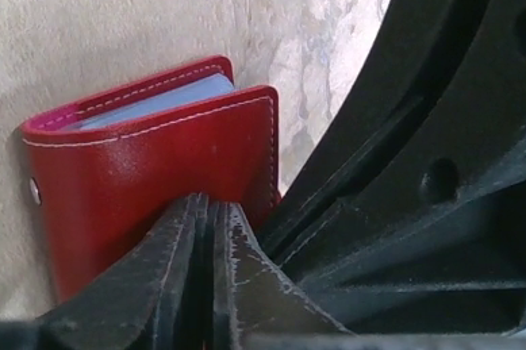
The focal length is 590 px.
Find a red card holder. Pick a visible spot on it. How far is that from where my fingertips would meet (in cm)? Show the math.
Where the fingertips would meet: at (208, 211), depth ~ 14.8 cm
Red card holder: at (112, 172), depth ~ 13.3 cm
Ahead = object depth - fingertip depth = 13.3 - 14.8 = -1.5 cm
Right of the fingertips ~ -2.1 cm
Down from the fingertips ~ -1.1 cm
Straight-line distance = sqrt(ahead**2 + right**2 + down**2) = sqrt((-1.5)**2 + (-2.1)**2 + (-1.1)**2) = 2.8 cm
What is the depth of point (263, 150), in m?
0.160
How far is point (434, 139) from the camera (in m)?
0.110
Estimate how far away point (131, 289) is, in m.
0.088
